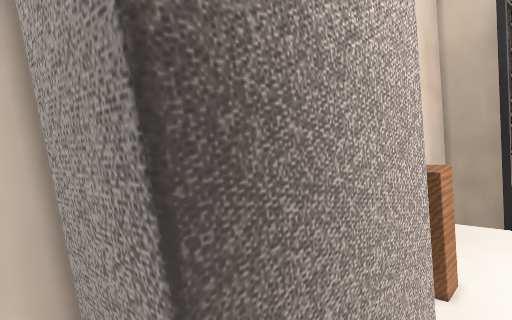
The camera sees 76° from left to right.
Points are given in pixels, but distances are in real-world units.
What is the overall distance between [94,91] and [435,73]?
2266 mm

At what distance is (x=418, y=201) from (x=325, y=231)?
39.2 centimetres

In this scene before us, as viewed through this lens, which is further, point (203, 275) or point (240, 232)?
point (240, 232)

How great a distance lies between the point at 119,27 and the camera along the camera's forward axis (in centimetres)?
28.9

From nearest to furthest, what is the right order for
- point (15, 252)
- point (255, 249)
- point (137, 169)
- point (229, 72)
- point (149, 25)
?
point (149, 25), point (137, 169), point (229, 72), point (255, 249), point (15, 252)

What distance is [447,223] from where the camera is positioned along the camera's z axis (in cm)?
110.0

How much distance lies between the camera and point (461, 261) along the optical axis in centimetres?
136.2

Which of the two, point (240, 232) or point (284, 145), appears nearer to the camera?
point (240, 232)

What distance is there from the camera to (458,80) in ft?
6.973

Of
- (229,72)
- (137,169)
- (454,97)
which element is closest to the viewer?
(137,169)

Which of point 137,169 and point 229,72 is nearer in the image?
point 137,169

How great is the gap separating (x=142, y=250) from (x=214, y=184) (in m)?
0.101

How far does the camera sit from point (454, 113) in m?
2.174

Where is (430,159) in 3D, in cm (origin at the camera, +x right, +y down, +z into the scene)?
(109.0, -0.3, 204.1)

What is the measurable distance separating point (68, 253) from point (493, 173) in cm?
238.6

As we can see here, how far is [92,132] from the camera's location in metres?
0.378

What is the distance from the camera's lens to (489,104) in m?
2.033

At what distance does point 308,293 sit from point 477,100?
7.110ft

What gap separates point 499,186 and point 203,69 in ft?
7.796

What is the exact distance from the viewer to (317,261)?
475 mm

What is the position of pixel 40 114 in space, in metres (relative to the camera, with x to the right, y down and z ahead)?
(-0.345, -0.073, 0.524)

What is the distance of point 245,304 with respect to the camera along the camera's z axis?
1.225ft

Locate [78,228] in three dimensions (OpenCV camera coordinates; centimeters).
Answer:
(-26.5, 10.2, 48.8)
